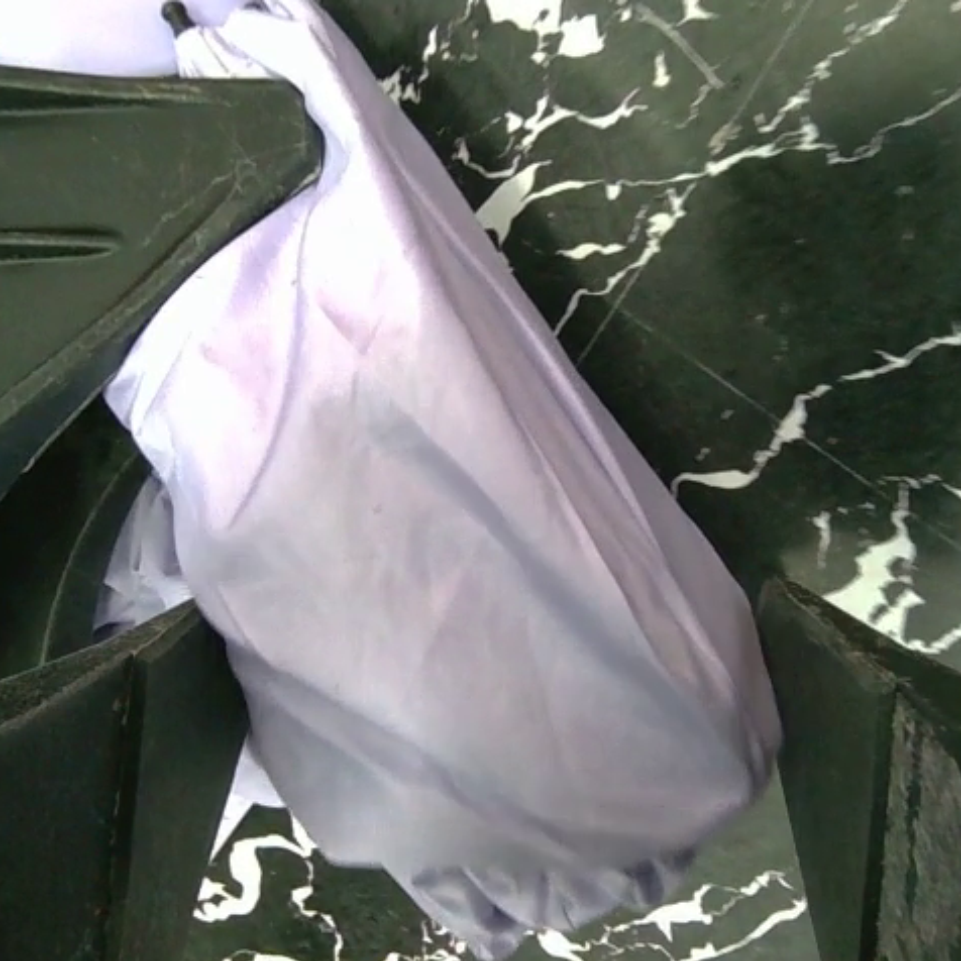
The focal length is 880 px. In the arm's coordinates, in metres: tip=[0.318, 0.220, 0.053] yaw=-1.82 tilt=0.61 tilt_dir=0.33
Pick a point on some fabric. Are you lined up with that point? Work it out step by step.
Fabric: pixel (465, 590)
Where the gripper would land if lowered straight down: (506, 597)
Gap right in the picture ~ 0.007 m (measured parallel to the ground, though from here the point appears left of the landing spot)
Gap up in the picture ~ 0.017 m
Picture right, in the arm's axes = (cos(yaw), sin(yaw)) = (cos(-1.82), sin(-1.82)) = (-0.247, -0.969)
Picture up, in the arm's axes = (-sin(yaw), cos(yaw)) = (0.969, -0.247)
Move = gap right * picture right + gap up * picture up = 0.007 * (-0.247, -0.969) + 0.017 * (0.969, -0.247) = (0.015, -0.011) m
Goal = tip + move = (0.318, 0.220) + (0.015, -0.011) = (0.333, 0.209) m
Length of the move = sqrt(0.015**2 + (-0.011)**2) = 0.019 m
Lined up (within 0.02 m)? 0.019 < 0.02, so yes
